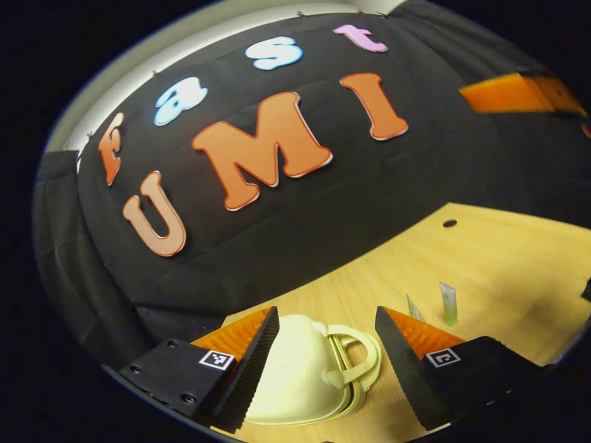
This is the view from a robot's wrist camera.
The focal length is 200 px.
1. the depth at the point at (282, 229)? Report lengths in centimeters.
65.7 centimeters.
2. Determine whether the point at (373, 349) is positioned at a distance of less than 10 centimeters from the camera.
No.
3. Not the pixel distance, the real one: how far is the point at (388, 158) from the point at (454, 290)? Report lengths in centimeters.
55.7 centimeters.
